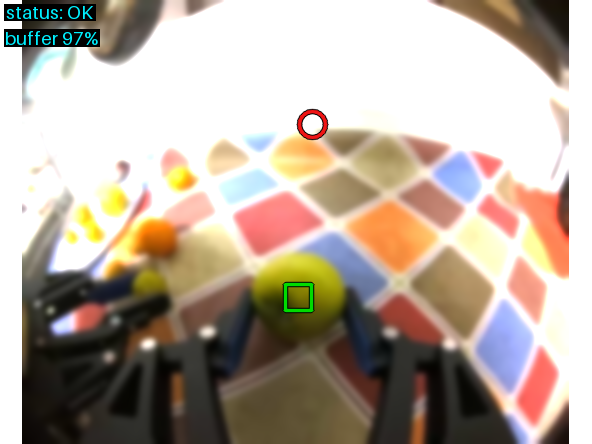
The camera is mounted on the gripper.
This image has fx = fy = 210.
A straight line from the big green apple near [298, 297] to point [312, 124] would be 9 inches long.
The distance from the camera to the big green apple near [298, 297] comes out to 4 inches.
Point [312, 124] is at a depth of 10 inches.
